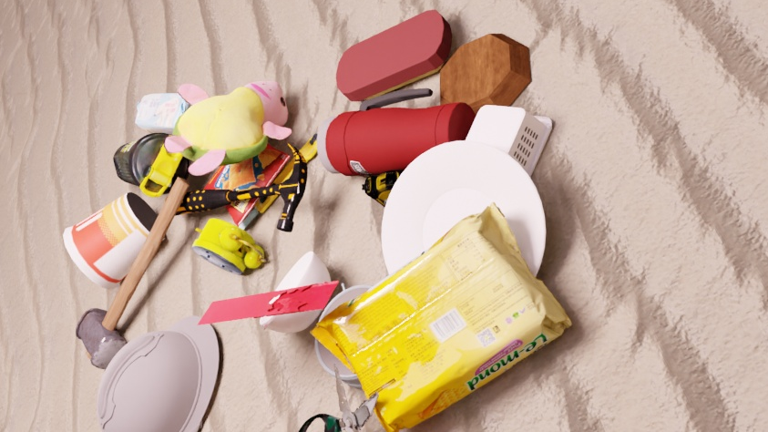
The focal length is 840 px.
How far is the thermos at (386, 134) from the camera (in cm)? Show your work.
Edge pixels: (316, 146), (468, 132)
Actual size across the view ≈ 19.3 cm
Size in pixels = √((468 - 316)² + (146 - 132)²) = 153 px
Distance from the camera = focal length · actual size / size in pixels = 840 · 19.3 / 153 = 106.0 cm
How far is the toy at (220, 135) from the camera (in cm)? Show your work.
Edge pixels: (167, 137), (288, 136)
Actual size across the view ≈ 17.4 cm
Size in pixels = √((288 - 167)² + (137 - 136)²) = 121 px
Distance from the camera = focal length · actual size / size in pixels = 840 · 17.4 / 121 = 120.8 cm
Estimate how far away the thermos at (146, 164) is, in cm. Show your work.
Edge pixels: (128, 142), (167, 192)
Actual size across the view ≈ 10.3 cm
Size in pixels = √((167 - 128)² + (192 - 142)²) = 63 px
Distance from the camera = focal length · actual size / size in pixels = 840 · 10.3 / 63 = 137.3 cm
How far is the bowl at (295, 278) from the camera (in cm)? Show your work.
Edge pixels: (313, 251), (273, 331)
Actual size across the view ≈ 11.4 cm
Size in pixels = √((313 - 273)² + (331 - 251)²) = 89 px
Distance from the camera = focal length · actual size / size in pixels = 840 · 11.4 / 89 = 107.6 cm
